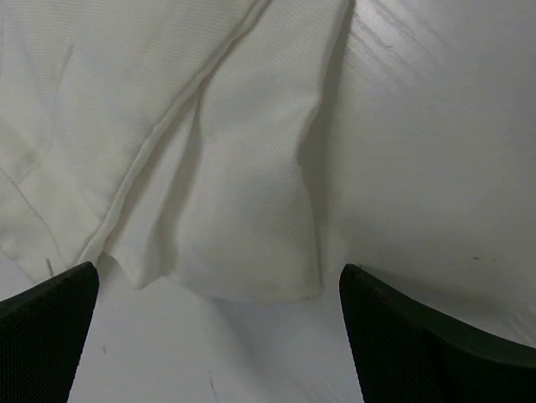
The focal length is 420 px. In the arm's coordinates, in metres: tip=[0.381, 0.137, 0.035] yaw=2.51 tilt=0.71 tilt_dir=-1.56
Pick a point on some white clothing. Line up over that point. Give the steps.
White clothing: at (99, 95)
Going straight down, the gripper lands at: (242, 254)
Gap right in the image: about -0.065 m
Gap up in the image: about 0.060 m
Image right, in the arm's axes = (cos(yaw), sin(yaw)) = (cos(2.51), sin(2.51)) = (-0.807, 0.590)
Image up, in the arm's axes = (-sin(yaw), cos(yaw)) = (-0.590, -0.807)
Move = gap right * image right + gap up * image up = -0.065 * (-0.807, 0.590) + 0.060 * (-0.590, -0.807) = (0.017, -0.087) m
Goal = tip + move = (0.381, 0.137) + (0.017, -0.087) = (0.398, 0.050) m
Length of the move = sqrt(0.017^2 + (-0.087)^2) = 0.089 m
Lined up before the move (within 0.02 m)? 0.089 >= 0.02, so no
